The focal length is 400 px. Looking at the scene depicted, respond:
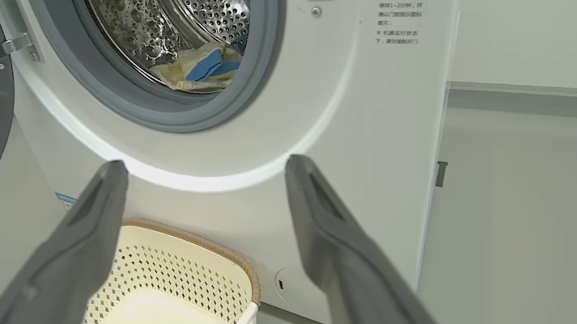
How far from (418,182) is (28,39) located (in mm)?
480

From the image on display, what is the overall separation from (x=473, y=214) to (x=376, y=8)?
56.3 cm

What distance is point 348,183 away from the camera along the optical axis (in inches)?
15.94

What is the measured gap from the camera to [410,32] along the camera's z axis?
299 millimetres

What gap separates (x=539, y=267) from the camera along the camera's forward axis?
679mm

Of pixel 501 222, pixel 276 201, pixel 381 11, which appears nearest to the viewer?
pixel 381 11

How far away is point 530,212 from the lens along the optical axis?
0.764 m

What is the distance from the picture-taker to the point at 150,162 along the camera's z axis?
52.6 centimetres

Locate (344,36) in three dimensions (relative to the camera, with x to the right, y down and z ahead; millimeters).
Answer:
(45, -102, 329)

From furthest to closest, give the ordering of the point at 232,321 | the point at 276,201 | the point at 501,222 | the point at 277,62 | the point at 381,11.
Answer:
the point at 501,222
the point at 232,321
the point at 276,201
the point at 277,62
the point at 381,11

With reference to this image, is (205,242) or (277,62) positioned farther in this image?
(205,242)

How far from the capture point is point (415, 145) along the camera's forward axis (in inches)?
14.01

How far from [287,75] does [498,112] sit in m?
0.792

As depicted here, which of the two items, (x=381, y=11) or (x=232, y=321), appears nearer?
(x=381, y=11)

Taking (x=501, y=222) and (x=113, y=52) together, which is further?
(x=501, y=222)

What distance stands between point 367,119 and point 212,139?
188 millimetres

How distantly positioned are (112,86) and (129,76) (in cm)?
3.7

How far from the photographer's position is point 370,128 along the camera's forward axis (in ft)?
1.180

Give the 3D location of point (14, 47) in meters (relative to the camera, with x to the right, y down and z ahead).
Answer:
(-0.345, -0.144, 0.440)

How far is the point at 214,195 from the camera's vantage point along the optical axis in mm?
490

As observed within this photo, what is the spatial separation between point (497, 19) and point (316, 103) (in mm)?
654

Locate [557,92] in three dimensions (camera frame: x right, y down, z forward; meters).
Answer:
(0.552, -0.149, 0.930)

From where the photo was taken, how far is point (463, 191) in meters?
0.809
